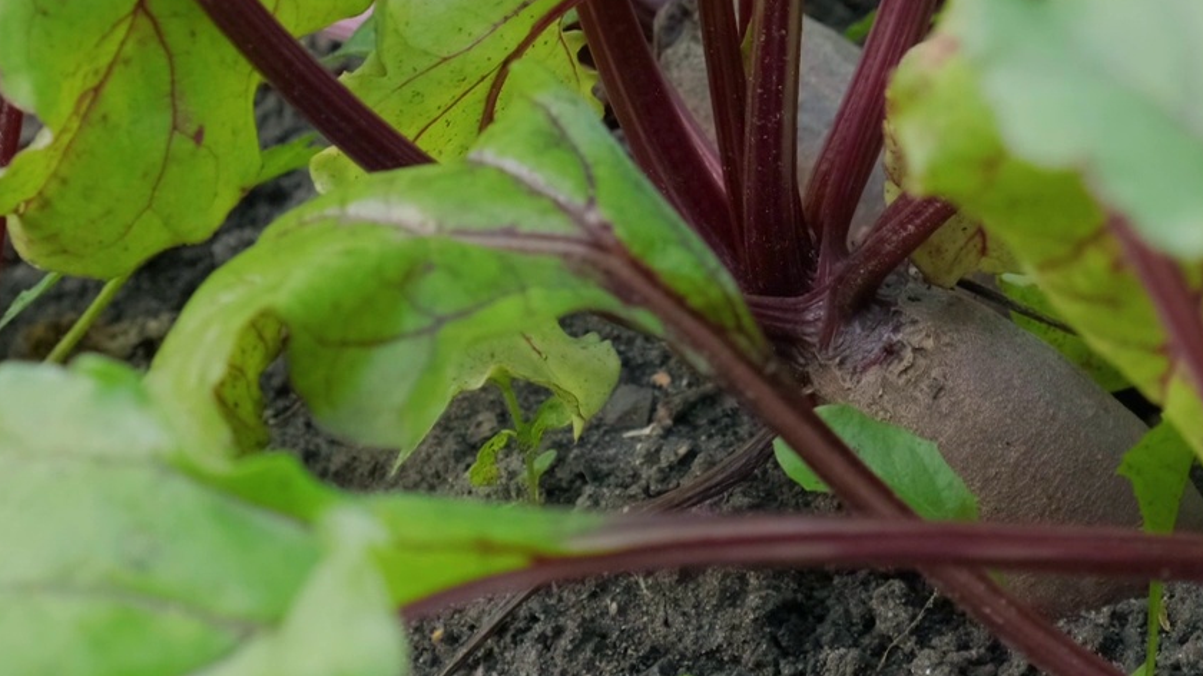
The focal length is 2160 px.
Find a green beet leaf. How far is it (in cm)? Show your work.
Pixel: (441, 284)
Endpoints: (149, 378), (672, 212)
Apparent span = √((672 − 149)² + (378 − 212)²) = 549 px
Actual span ≈ 8.5 cm
Distance = focal length × actual span ÷ apparent span = 2160 × 8.5 ÷ 549 = 33.4 cm
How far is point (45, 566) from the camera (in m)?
0.290
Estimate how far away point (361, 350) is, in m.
0.329
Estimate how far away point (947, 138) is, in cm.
28.0
